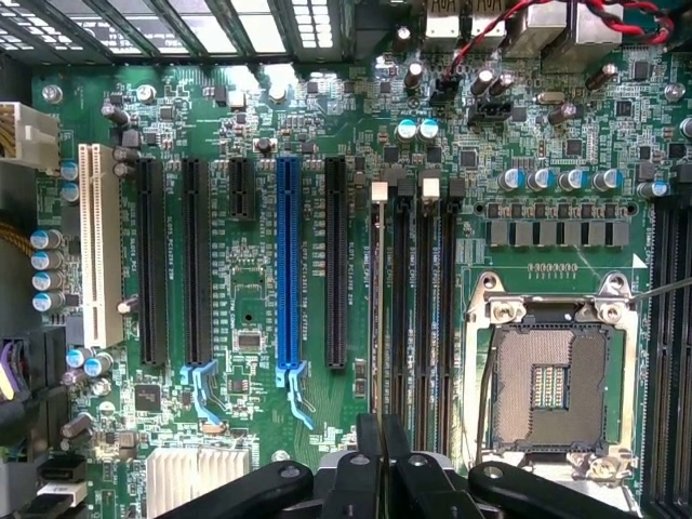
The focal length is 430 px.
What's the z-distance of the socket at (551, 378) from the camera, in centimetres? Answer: Around 19.1 cm.
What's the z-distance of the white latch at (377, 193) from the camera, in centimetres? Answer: Around 17.6 cm.
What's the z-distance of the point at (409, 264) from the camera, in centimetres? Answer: Around 19.0 cm.
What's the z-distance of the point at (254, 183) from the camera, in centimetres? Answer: Around 18.8 cm.
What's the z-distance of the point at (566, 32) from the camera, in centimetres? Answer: Around 15.9 cm.
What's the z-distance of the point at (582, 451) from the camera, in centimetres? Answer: Around 19.2 cm.
